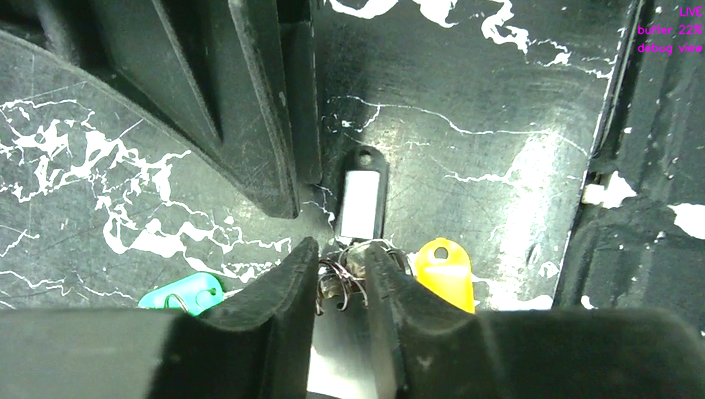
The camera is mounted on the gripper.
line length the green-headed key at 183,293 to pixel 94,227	68 millimeters
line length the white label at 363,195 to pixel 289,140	54 millimeters
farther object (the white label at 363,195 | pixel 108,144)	pixel 108,144
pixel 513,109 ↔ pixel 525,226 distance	51 millimeters
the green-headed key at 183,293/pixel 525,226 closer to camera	pixel 525,226
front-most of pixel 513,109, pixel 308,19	pixel 308,19
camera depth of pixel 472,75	160 millimeters
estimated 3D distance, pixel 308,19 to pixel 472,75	77 millimeters
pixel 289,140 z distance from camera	118 millimeters
